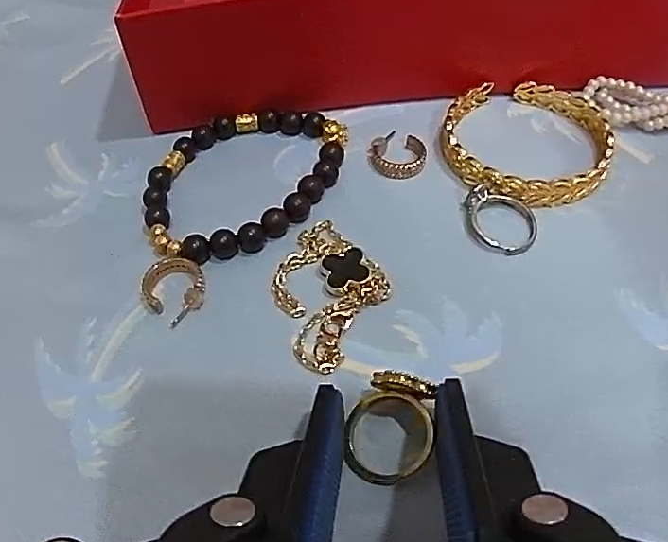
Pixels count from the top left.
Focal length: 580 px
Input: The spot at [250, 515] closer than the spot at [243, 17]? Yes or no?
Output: yes
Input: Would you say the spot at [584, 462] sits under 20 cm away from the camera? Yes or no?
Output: yes
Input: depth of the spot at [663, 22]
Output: The spot at [663, 22] sits about 17.6 cm away.
